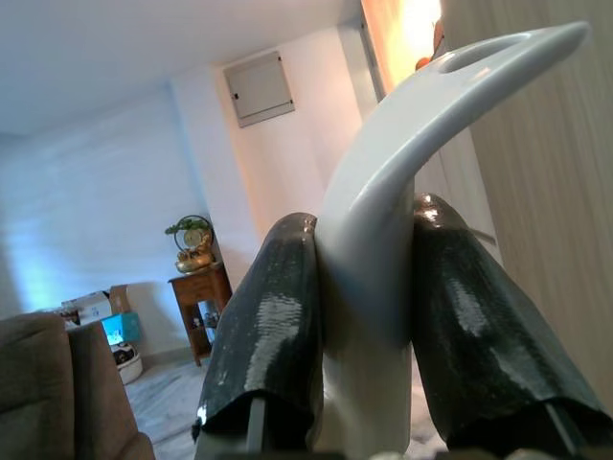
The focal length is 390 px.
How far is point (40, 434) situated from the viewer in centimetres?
92.3

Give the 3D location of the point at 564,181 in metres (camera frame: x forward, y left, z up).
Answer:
(0.857, -0.570, 0.098)

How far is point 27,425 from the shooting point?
0.916m

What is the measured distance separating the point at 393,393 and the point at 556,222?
952mm

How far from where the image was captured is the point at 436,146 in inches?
2.40

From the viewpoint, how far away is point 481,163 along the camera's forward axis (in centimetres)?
89.9

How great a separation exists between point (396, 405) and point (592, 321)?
3.353 ft

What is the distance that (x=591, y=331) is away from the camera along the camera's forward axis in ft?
2.888

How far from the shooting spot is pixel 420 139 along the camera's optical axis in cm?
6.0

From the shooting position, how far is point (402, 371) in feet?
0.273

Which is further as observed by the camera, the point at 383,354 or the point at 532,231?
the point at 532,231

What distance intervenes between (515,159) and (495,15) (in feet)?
1.124

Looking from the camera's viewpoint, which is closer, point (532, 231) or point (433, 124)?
point (433, 124)

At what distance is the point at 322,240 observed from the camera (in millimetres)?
72

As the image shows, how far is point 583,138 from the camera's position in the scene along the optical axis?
84.4 centimetres

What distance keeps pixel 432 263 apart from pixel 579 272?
39.42 inches

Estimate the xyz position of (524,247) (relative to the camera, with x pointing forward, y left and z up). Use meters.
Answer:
(0.887, -0.498, -0.050)

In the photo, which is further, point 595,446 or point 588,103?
point 588,103

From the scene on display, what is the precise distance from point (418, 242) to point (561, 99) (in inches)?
38.62

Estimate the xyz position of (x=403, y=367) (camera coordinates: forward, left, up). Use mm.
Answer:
(83, -21, -30)
